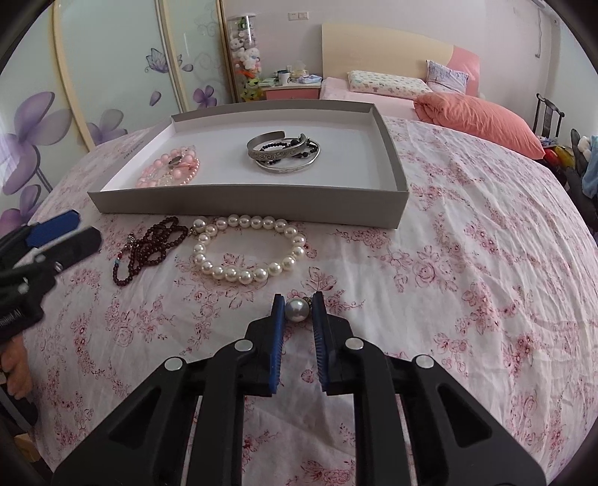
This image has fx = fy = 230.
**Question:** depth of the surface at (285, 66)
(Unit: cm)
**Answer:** Around 165.0 cm.

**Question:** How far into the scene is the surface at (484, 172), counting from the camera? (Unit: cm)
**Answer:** It's about 21.4 cm away.

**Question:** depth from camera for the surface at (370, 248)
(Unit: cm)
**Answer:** Looks like 15.2 cm.

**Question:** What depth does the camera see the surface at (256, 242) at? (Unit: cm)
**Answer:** It's 16.1 cm away.

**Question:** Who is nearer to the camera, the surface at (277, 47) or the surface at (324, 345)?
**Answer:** The surface at (324, 345) is in front.

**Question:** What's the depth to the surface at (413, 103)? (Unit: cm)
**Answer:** Approximately 112.5 cm.

